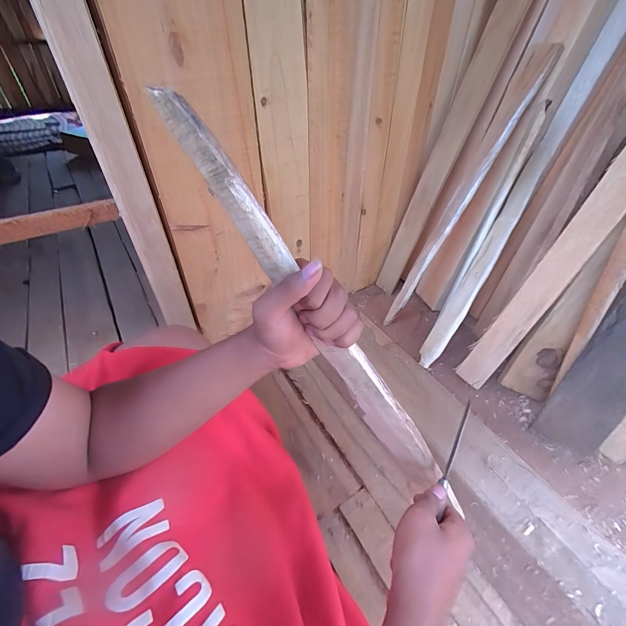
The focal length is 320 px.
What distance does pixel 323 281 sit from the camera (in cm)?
25.9

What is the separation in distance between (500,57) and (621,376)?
2.070ft

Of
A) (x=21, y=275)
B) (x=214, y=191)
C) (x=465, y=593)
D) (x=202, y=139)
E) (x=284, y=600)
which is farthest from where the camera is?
(x=21, y=275)

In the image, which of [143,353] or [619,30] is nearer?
[143,353]

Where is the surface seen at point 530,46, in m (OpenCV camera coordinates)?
(0.418, -0.512, 0.617)

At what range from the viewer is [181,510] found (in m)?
0.38

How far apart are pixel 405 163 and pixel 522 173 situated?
247 mm

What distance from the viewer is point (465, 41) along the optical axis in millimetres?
667

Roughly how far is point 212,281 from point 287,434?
1.072ft

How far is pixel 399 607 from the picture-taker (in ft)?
0.89

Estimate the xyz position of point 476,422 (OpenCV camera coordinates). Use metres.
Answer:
(0.312, 0.209, 0.619)

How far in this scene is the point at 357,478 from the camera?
1.769 feet

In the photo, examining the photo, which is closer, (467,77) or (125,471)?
(125,471)

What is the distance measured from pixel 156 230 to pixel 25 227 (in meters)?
0.21

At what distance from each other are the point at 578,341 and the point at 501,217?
0.29 metres

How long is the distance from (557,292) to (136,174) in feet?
2.37

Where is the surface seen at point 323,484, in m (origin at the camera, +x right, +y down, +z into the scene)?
(0.016, 0.281, 0.529)

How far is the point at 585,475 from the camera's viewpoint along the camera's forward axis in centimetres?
55.9

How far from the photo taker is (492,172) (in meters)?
0.68

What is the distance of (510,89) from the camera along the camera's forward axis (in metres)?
0.63

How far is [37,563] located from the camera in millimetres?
286

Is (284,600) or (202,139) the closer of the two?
(202,139)

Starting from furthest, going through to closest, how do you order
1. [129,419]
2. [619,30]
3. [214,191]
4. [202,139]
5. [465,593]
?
[619,30]
[465,593]
[129,419]
[214,191]
[202,139]
